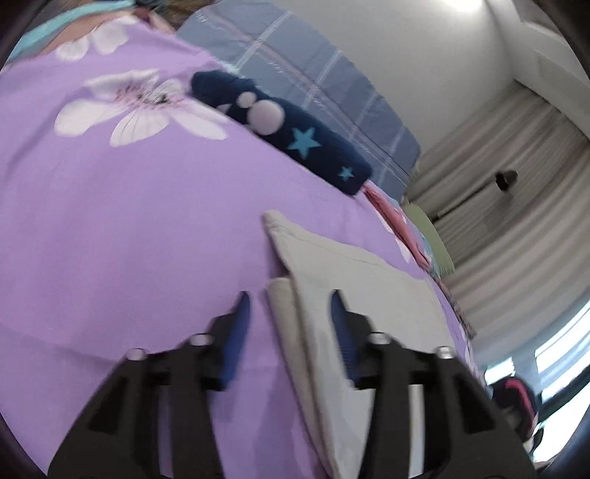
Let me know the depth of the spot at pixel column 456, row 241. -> 1211 millimetres, roughly.
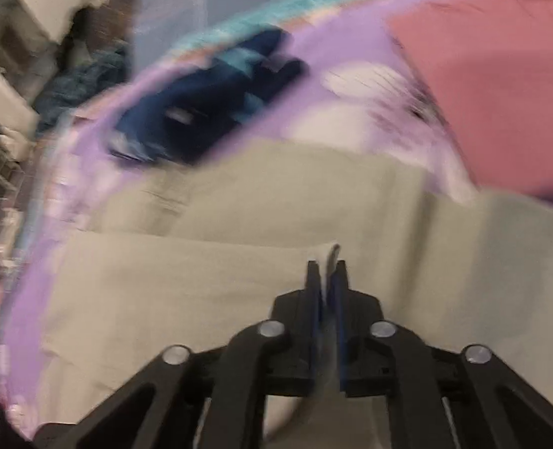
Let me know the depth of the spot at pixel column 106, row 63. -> 884 millimetres, roughly.
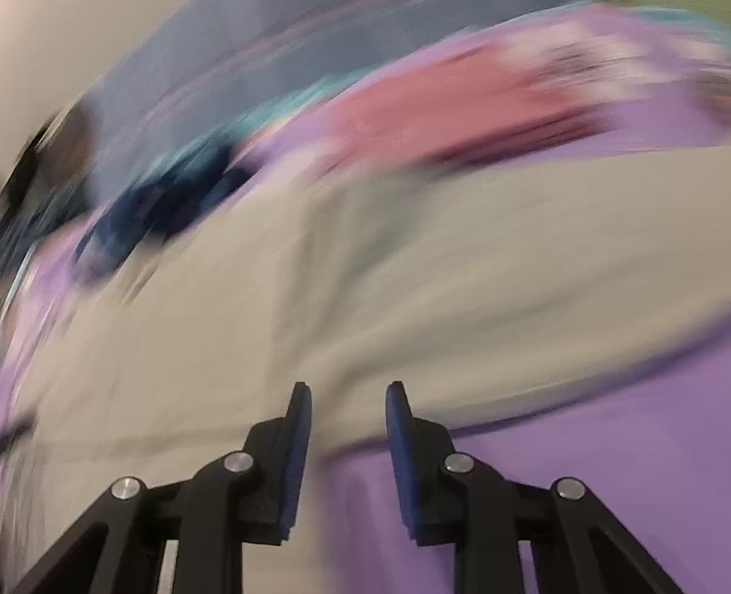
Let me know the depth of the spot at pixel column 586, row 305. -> 139 millimetres, roughly.
